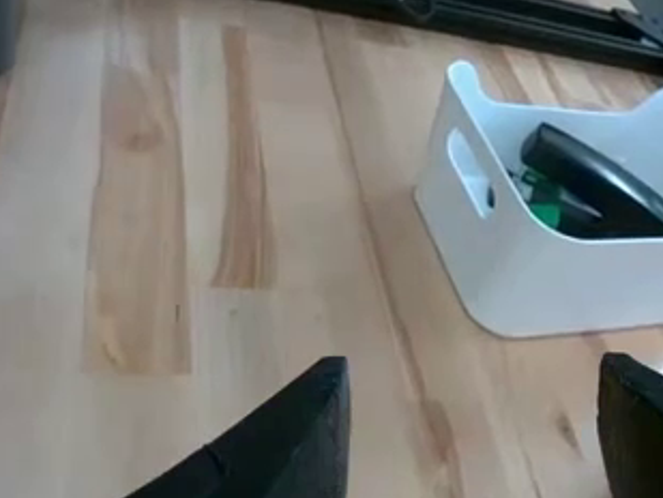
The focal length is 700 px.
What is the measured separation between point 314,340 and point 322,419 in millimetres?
243

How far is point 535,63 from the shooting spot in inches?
23.13

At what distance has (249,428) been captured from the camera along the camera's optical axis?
0.082 meters

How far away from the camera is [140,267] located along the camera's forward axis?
1.100ft

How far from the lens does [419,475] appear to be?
0.954 ft

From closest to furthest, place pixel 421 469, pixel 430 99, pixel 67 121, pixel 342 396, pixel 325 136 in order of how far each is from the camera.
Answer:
pixel 342 396 → pixel 421 469 → pixel 67 121 → pixel 325 136 → pixel 430 99

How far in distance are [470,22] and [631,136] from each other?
0.196 meters

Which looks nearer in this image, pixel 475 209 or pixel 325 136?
pixel 475 209

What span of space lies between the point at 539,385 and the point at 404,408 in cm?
7.6

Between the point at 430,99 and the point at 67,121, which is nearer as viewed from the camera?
the point at 67,121

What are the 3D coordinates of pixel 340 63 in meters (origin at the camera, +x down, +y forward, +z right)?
(-0.131, 0.503, 0.008)

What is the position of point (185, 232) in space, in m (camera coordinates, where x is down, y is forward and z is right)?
(-0.008, 0.356, -0.070)

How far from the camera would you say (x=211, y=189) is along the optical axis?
0.383m

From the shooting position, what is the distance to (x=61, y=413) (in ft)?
0.910

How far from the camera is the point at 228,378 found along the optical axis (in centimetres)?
30.4

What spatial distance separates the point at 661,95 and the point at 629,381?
0.395 meters

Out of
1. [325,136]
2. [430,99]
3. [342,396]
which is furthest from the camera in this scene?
[430,99]

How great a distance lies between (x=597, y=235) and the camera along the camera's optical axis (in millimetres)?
410

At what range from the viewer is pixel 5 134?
1.227ft

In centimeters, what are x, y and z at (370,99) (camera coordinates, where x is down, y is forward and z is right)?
(-10.1, 48.2, 2.8)

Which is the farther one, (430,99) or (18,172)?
(430,99)

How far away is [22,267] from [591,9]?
1.851 feet

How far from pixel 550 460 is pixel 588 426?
34 millimetres
